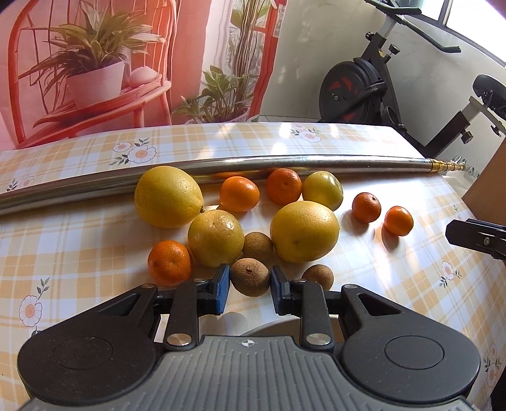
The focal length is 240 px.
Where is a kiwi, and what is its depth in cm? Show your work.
Pixel: (250, 277)
Endpoints: (249, 258), (249, 296)
Apparent span = 296 - 258 = 38 px
Actual span: about 2.4 cm
Depth = focal length * actual span / apparent span = 240 * 2.4 / 38 = 15.2 cm
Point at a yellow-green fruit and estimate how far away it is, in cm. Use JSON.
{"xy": [304, 229], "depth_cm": 18.2}
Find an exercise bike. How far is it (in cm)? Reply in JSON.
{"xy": [357, 93], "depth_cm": 98.7}
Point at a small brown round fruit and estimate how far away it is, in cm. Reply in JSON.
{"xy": [257, 247], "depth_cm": 19.5}
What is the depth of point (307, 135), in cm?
38.3
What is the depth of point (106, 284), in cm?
16.8
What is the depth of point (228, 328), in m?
0.167
